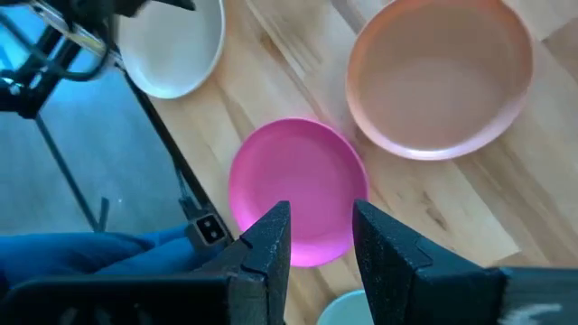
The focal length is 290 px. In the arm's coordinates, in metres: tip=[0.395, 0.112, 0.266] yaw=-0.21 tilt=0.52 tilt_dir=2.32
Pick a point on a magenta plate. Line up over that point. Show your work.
Magenta plate: at (298, 184)
Spot straight below the gripper: (398, 164)
Offset right in the image ≈ -0.129 m
Offset up in the image ≈ -0.032 m
Image right, in the arm's axes = (cos(yaw), sin(yaw)) = (cos(-0.21), sin(-0.21)) = (0.978, -0.208)
Image up, in the arm's axes = (-sin(yaw), cos(yaw)) = (0.208, 0.978)
Move = offset right × image right + offset up × image up = -0.129 × (0.978, -0.208) + (-0.032) × (0.208, 0.978) = (-0.133, -0.004) m
New position = tip + move = (0.395, 0.112) + (-0.133, -0.004) = (0.262, 0.108) m
Length of the move = √((-0.133)² + (-0.004)²) = 0.133 m
Lined up already (within 0.02 m)? 0.133 ≥ 0.02, so no
